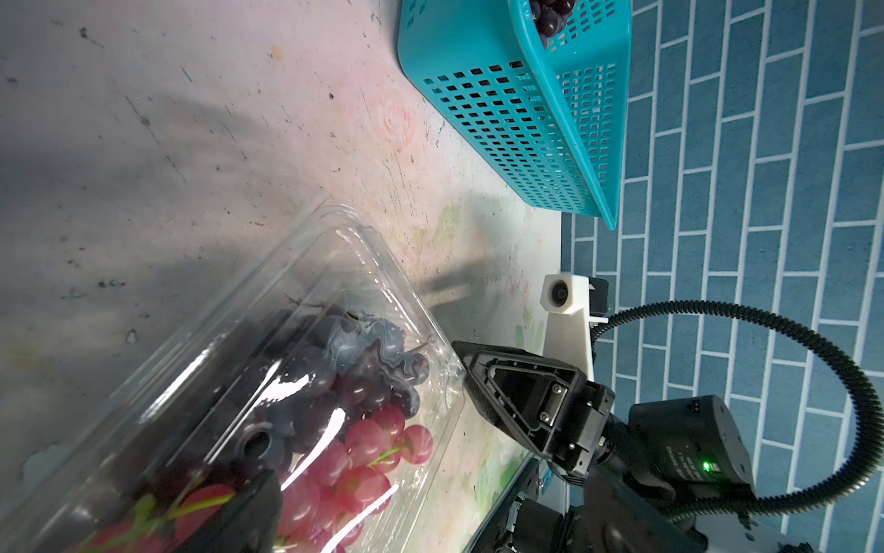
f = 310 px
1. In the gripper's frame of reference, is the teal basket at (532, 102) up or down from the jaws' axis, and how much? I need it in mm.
up: 103 mm
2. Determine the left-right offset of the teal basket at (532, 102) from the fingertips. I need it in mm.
right: 67 mm
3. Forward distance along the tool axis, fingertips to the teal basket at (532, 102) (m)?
approximately 0.176 m
